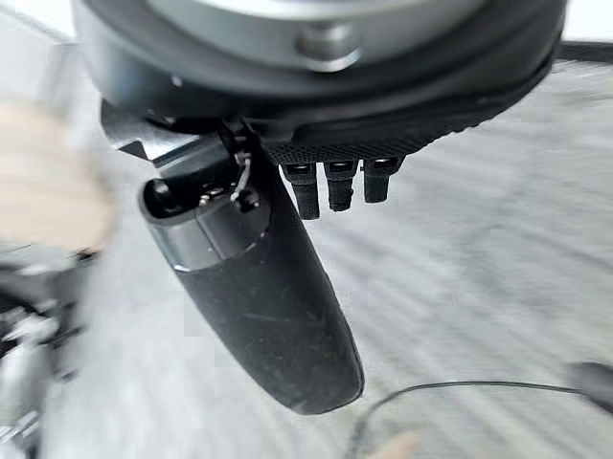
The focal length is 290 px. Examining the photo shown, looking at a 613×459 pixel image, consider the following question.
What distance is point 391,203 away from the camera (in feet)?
2.322

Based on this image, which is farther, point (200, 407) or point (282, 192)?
point (200, 407)

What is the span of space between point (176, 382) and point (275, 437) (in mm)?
544

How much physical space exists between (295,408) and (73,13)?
0.135 m

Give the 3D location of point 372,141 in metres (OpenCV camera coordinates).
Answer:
(0.015, -0.022, 0.066)

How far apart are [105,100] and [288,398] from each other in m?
0.110

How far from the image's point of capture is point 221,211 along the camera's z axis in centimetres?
6.3

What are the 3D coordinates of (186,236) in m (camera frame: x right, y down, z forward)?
(-0.027, 0.000, 0.065)

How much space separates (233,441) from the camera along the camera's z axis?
2.766ft

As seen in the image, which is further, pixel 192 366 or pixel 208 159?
pixel 192 366

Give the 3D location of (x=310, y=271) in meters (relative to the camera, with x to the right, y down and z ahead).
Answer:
(0.001, 0.010, 0.085)

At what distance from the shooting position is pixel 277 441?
2.455 feet

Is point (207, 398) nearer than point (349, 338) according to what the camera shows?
No

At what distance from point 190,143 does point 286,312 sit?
0.049 meters

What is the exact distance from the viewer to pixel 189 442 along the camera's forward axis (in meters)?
0.972

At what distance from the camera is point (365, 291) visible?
27.14 inches

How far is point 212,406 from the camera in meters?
0.937

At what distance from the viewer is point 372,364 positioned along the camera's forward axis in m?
0.636

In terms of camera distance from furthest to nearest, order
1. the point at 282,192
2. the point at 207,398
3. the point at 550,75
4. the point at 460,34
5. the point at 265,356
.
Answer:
the point at 207,398 > the point at 550,75 > the point at 265,356 > the point at 282,192 > the point at 460,34

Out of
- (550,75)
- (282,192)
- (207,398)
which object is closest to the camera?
(282,192)

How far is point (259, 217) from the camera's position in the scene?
0.067m

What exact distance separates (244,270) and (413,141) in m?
0.051

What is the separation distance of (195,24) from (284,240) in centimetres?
4.6
